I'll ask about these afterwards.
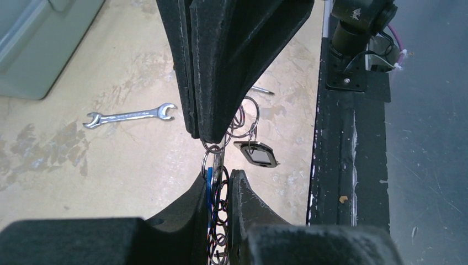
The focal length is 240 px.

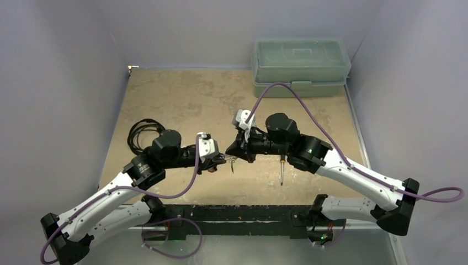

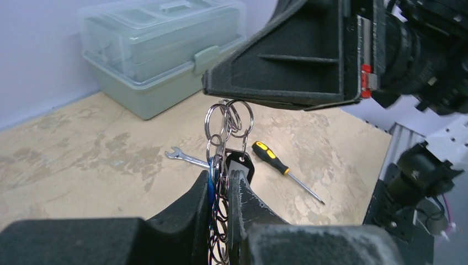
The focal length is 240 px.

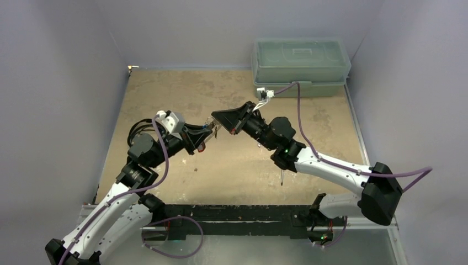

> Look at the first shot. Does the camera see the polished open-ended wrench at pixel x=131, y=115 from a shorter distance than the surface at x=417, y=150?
no
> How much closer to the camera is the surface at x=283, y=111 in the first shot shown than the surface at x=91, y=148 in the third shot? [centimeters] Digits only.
8.1
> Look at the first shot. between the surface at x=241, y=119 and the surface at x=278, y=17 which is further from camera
surface at x=241, y=119
